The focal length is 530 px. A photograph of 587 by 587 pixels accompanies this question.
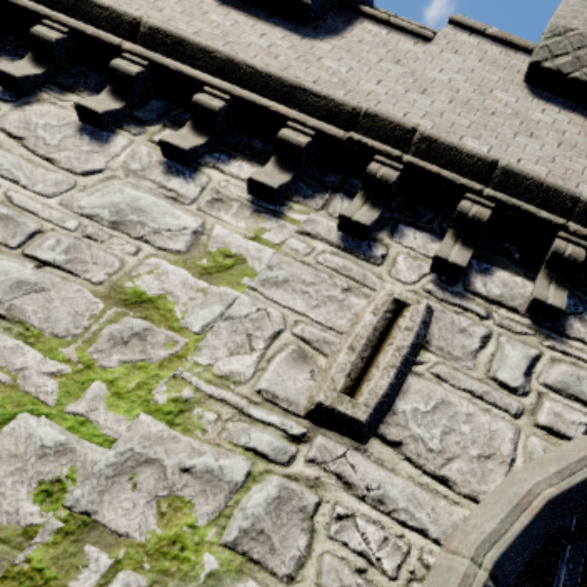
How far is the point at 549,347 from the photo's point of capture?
4525 millimetres

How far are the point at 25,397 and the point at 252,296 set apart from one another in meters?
1.83

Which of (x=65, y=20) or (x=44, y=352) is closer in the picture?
(x=44, y=352)

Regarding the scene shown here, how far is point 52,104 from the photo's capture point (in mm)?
6526

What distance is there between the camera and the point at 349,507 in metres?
3.53

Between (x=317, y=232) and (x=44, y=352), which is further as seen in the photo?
(x=317, y=232)

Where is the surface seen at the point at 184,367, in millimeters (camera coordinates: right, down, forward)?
(-808, 597, 4284)

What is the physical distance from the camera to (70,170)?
19.1ft

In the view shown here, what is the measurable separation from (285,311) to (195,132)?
2.49 meters

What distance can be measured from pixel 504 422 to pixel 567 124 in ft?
13.1

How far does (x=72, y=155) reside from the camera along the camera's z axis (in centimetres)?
597

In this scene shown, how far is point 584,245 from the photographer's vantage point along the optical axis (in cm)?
489

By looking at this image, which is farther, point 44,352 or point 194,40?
point 194,40

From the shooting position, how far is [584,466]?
3.50 meters

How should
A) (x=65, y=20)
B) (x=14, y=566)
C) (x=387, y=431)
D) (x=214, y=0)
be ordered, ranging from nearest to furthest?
(x=14, y=566) < (x=387, y=431) < (x=65, y=20) < (x=214, y=0)

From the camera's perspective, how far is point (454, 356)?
14.5 ft

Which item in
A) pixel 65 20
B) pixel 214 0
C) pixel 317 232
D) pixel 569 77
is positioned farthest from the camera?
pixel 214 0

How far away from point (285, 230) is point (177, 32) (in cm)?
275

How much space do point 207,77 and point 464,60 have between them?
3.15 m

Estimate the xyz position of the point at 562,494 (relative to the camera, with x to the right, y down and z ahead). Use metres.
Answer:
(1.90, 1.42, 3.37)

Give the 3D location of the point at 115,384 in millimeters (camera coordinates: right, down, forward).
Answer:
(-1283, 706, 4211)

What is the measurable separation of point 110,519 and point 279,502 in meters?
1.05

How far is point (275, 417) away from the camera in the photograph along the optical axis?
4001 mm
